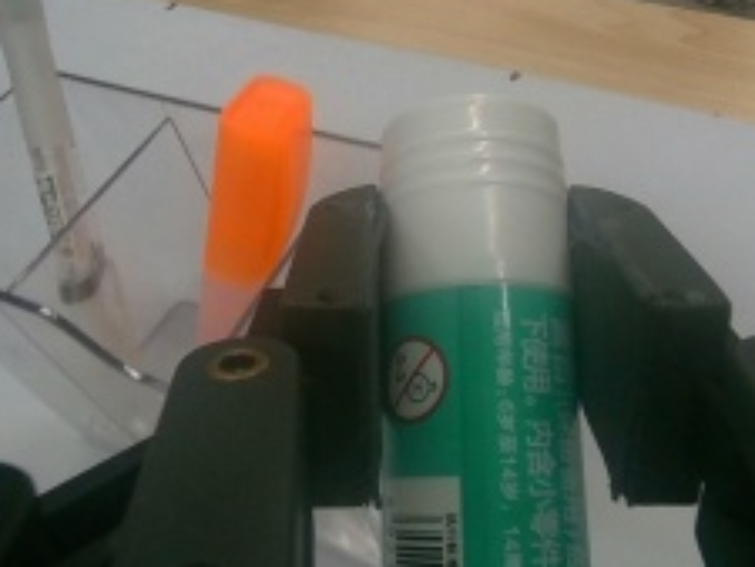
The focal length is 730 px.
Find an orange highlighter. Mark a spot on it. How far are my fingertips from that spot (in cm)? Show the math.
Where the fingertips would meet: at (479, 311), depth: about 11.2 cm
Orange highlighter: at (266, 119), depth: about 14.8 cm
Forward = object depth - fingertip depth = 14.8 - 11.2 = 3.6 cm
Right of the fingertips: about -4.0 cm
Down from the fingertips: about -3.6 cm
Total distance = sqrt(forward^2 + right^2 + down^2) = sqrt(3.6^2 + (-4.0)^2 + (-3.6)^2) = 6.5 cm
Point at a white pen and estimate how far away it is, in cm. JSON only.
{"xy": [15, 1], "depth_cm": 17.1}
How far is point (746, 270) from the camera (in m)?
0.246
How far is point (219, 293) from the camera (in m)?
0.164
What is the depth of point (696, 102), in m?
0.330
